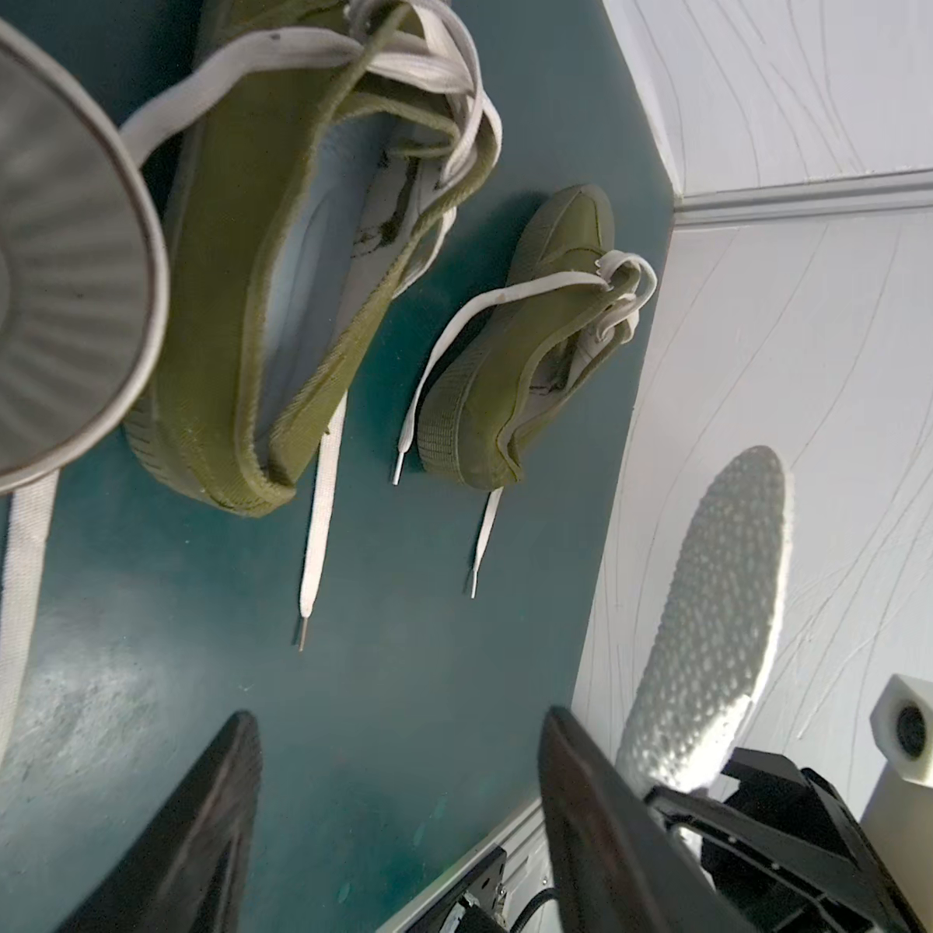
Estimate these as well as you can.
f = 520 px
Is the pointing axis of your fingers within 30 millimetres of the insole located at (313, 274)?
No.
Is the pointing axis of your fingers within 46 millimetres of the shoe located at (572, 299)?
No.
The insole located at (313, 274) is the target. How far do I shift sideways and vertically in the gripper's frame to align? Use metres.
left by 0.039, up by 0.048
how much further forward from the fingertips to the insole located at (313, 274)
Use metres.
0.189
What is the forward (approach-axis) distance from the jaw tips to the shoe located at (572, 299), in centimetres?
26.1
